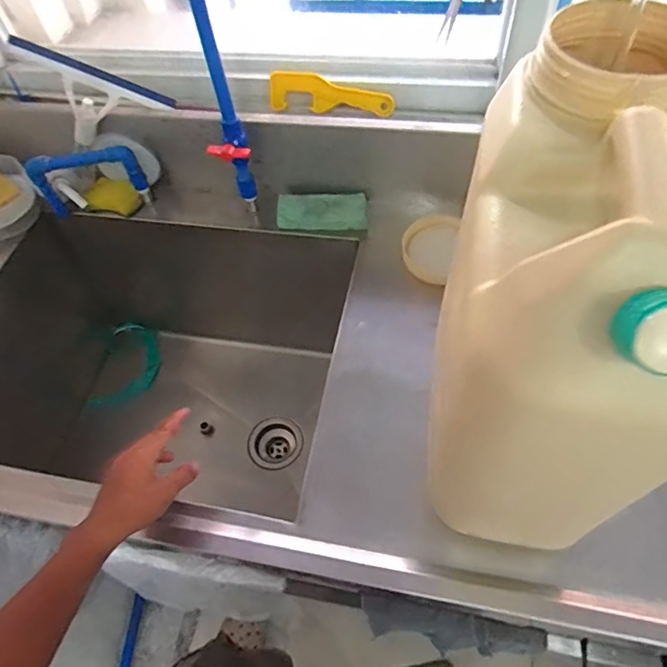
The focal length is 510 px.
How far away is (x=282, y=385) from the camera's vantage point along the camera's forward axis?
1183mm

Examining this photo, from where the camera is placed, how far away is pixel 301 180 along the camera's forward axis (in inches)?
36.28

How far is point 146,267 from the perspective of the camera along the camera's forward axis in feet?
3.817

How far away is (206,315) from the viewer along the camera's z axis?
1226 mm

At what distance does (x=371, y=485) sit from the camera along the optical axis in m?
0.658

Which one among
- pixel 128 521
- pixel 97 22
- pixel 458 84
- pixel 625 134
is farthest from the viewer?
pixel 97 22

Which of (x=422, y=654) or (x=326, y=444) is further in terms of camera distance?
(x=422, y=654)

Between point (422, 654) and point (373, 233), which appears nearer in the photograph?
point (373, 233)

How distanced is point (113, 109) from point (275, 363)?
1.955 feet

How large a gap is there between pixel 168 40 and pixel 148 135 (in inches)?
20.59

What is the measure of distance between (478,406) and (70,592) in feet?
1.280

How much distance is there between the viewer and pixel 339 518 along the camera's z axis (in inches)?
24.64

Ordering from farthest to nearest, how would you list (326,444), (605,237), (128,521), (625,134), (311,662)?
1. (311,662)
2. (326,444)
3. (128,521)
4. (625,134)
5. (605,237)

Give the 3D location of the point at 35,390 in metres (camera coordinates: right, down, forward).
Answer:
(-0.564, 0.107, 0.970)

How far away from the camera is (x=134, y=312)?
3.956 ft

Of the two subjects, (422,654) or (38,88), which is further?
(422,654)

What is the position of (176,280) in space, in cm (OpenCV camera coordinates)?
(-36.6, -12.4, 119.5)

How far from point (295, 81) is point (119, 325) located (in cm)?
69.8

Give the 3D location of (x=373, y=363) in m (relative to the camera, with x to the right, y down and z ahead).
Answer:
(0.056, 0.043, 0.729)

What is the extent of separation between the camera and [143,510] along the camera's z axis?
0.513 metres

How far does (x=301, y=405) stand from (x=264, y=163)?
55.8 cm

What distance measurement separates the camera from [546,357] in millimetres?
282

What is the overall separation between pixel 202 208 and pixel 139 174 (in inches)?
4.64
